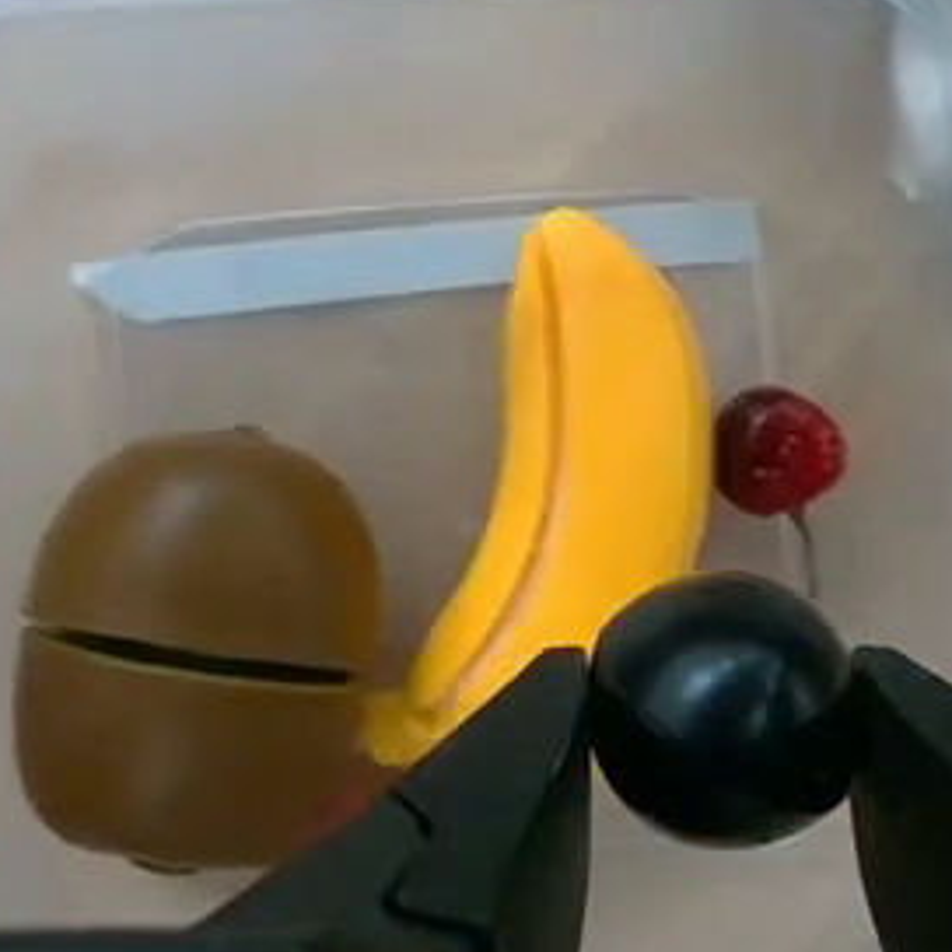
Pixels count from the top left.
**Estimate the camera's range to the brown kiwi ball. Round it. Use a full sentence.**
The camera is separated from the brown kiwi ball by 16 cm.

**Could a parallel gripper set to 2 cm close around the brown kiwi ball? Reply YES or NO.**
NO

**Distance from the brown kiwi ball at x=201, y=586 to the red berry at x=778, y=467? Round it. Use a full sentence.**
A straight line from the red berry at x=778, y=467 to the brown kiwi ball at x=201, y=586 would be 10 cm long.

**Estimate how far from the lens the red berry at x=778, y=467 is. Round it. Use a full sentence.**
Seen from the camera, the red berry at x=778, y=467 lies at a depth of 20 cm.

